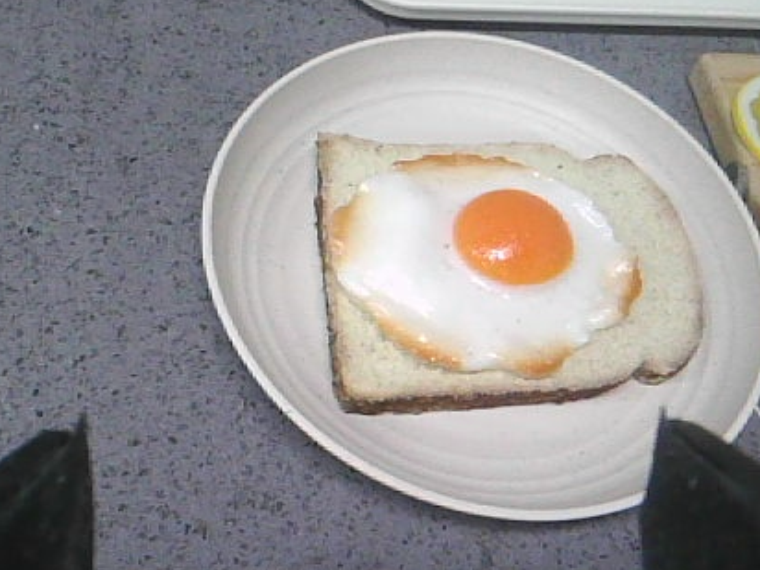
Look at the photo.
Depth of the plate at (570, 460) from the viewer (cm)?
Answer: 29
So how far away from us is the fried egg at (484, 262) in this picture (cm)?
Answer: 30
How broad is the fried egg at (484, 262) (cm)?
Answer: 9
